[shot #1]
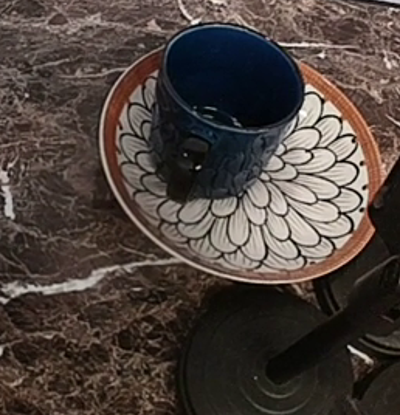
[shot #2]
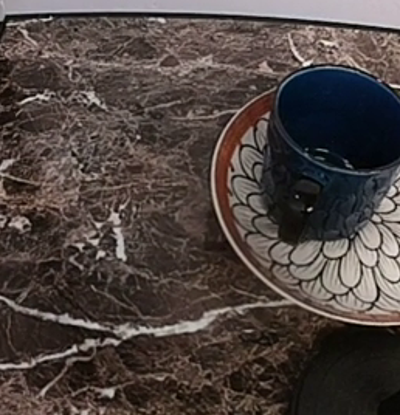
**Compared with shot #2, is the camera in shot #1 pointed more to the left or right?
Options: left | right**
right

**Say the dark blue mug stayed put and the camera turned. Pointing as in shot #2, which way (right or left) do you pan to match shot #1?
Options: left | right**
right

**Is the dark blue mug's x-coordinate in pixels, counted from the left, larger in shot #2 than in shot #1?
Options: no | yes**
yes

